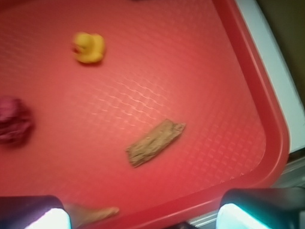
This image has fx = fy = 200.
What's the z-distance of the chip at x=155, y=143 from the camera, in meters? 0.21 meters
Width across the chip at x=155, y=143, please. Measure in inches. 1 inch
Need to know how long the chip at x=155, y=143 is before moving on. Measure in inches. 3 inches
